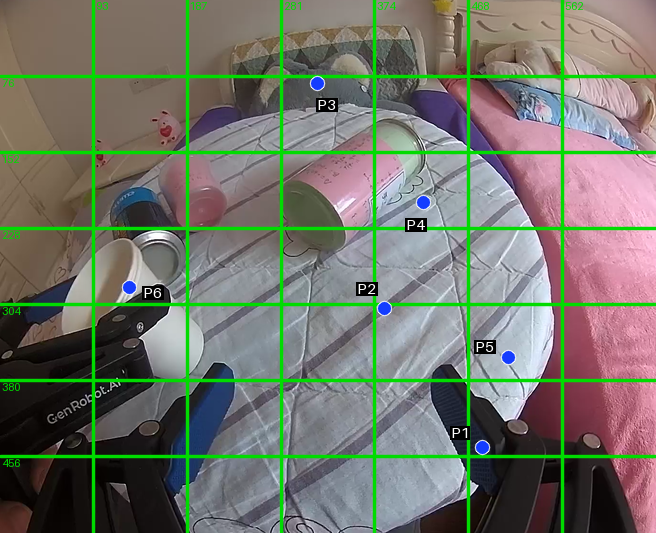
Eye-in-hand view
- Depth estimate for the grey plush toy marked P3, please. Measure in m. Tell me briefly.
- About 0.80 metres from the camera.
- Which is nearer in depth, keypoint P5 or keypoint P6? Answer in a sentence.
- Keypoint P6 is closer to the camera.
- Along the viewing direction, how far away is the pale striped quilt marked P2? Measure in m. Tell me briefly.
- Approximately 0.20 metres.
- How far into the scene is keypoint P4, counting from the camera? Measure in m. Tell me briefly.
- 0.26 metres, roughly.
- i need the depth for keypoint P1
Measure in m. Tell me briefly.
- Maybe 0.06 metres.
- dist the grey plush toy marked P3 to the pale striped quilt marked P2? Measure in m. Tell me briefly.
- Approximately 0.85 metres.
